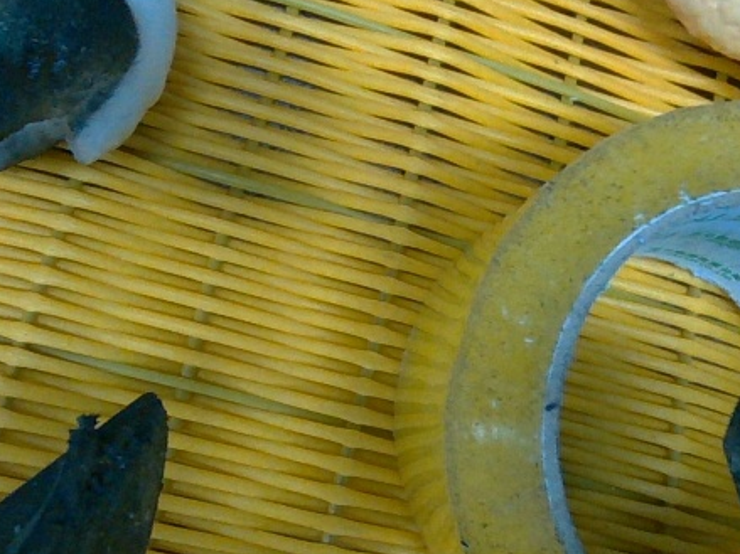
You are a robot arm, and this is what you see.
Kindly provide the distance between the point at (128, 319) and the point at (541, 335). Measure in mm.
83

I need the actual distance from the point at (540, 150) to the point at (26, 4), not the on-screen one. Measure in mm.
108

Estimate the distance from the camera to the point at (541, 335). Measure in mm.
97

depth of the point at (324, 536)
Measure in mm.
135

depth of the point at (621, 474)
Measure in mm.
146

Could you estimate how far the point at (219, 197) is from the camera? Measure in mm.
143

How far is it from the point at (621, 474) over to the point at (219, 197)? Measure in mm.
106

Find the distance between the point at (128, 319) and the camera. Measure in mm.
135

